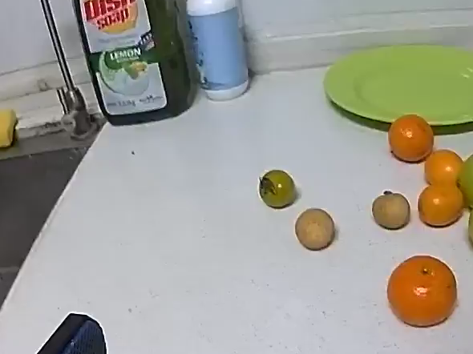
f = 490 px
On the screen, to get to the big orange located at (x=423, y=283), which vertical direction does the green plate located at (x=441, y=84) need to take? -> down
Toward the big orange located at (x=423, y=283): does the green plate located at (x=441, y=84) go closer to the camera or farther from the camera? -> closer
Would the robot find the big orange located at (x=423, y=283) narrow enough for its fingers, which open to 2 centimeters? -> no
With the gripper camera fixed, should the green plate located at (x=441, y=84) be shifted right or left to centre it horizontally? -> left
